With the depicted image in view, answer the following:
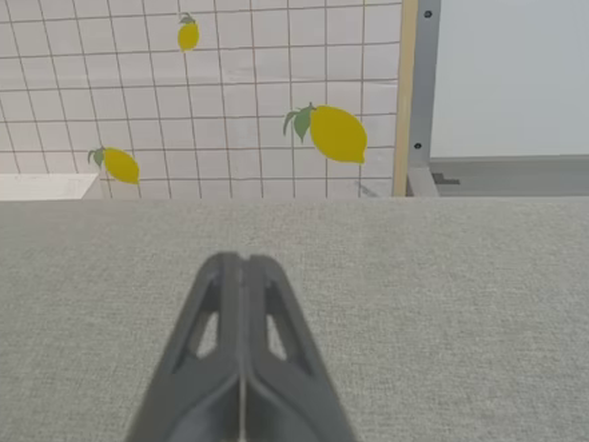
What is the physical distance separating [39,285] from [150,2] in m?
0.613

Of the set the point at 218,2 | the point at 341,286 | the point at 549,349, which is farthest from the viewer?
the point at 218,2

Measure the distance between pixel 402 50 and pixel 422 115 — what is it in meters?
0.198

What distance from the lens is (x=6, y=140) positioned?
1.005 metres

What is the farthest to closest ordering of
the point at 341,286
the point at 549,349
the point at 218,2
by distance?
the point at 218,2, the point at 341,286, the point at 549,349

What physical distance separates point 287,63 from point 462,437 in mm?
715

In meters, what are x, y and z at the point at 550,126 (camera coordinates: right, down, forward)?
(0.414, -0.154, 1.121)

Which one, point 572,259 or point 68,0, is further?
point 68,0

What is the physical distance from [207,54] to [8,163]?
15.18 inches

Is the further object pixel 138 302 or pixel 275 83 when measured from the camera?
pixel 275 83

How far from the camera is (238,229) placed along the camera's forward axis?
431mm

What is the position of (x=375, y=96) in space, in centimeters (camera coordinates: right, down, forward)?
(11.2, -17.2, 93.4)

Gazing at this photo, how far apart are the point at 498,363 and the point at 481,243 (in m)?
0.113

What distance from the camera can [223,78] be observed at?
934 millimetres

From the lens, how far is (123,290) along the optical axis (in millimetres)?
368

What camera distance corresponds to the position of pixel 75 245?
1.366ft

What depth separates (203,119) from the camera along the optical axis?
3.172ft

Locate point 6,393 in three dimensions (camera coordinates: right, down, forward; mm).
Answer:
(-135, 81, 297)

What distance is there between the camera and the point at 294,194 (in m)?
1.015

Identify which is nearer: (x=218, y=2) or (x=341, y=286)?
(x=341, y=286)

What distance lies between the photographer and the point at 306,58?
91.2 cm

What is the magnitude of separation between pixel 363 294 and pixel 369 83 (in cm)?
61.2

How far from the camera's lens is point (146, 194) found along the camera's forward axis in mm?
1037
